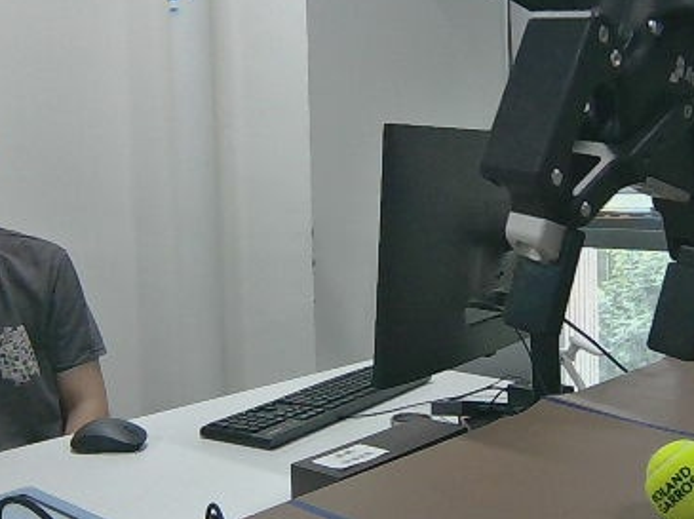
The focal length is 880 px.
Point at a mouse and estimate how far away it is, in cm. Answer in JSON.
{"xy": [109, 434], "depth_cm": 125.1}
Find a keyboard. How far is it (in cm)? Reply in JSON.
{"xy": [305, 411], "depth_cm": 138.1}
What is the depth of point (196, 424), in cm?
137.3
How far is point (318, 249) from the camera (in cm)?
242.9
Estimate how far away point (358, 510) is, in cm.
75.7
